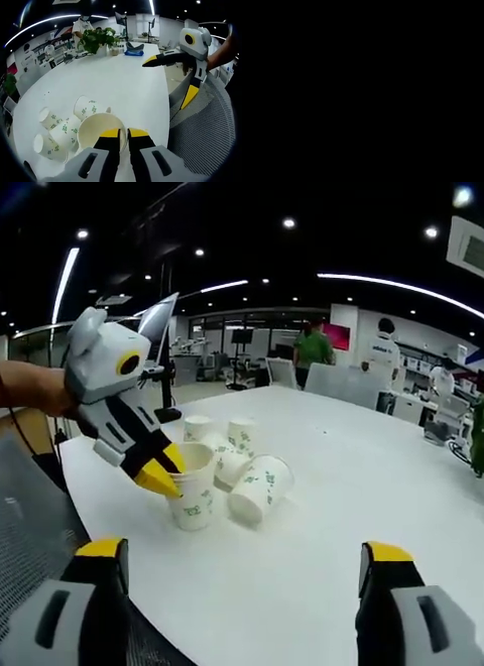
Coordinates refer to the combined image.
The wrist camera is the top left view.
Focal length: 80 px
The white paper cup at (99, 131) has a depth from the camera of 126 mm.
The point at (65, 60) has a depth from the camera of 687 mm.
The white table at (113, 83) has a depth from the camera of 352 mm.
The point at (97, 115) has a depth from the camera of 129 mm.
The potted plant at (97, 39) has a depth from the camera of 547 mm.
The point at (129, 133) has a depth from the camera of 91 mm.
